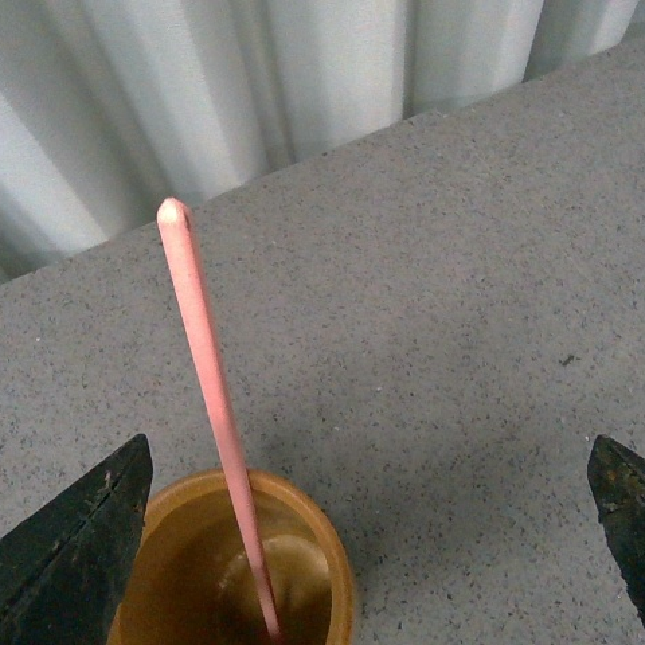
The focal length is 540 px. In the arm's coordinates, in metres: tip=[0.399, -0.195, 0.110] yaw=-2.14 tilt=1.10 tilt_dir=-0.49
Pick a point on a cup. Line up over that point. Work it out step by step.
Cup: at (211, 604)
Where the gripper would land: (386, 590)
Error right in the image ≈ -0.076 m
Error up in the image ≈ -0.012 m
Image right, in the arm's axes = (cos(yaw), sin(yaw)) = (cos(-2.14), sin(-2.14)) = (-0.539, -0.842)
Image up, in the arm's axes = (-sin(yaw), cos(yaw)) = (0.842, -0.539)
Move = error right * image right + error up * image up = -0.076 * (-0.539, -0.842) + (-0.012) * (0.842, -0.539) = (0.031, 0.070) m
Goal = tip + move = (0.399, -0.195) + (0.031, 0.070) = (0.430, -0.125) m
Distance to move = sqrt(0.031^2 + 0.070^2) = 0.077 m
Lined up to begin with (within 0.02 m)? 0.077 >= 0.02, so no
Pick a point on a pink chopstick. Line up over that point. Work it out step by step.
Pink chopstick: at (172, 218)
Where the gripper would land: (386, 590)
Error right in the image ≈ -0.040 m
Error up in the image ≈ 0.054 m
Image right, in the arm's axes = (cos(yaw), sin(yaw)) = (cos(-2.14), sin(-2.14)) = (-0.539, -0.842)
Image up, in the arm's axes = (-sin(yaw), cos(yaw)) = (0.842, -0.539)
Move = error right * image right + error up * image up = -0.040 * (-0.539, -0.842) + 0.054 * (0.842, -0.539) = (0.067, 0.005) m
Goal = tip + move = (0.399, -0.195) + (0.067, 0.005) = (0.466, -0.190) m
Distance to move = sqrt(0.067^2 + 0.005^2) = 0.067 m
Lined up to begin with (within 0.02 m)? 0.067 >= 0.02, so no
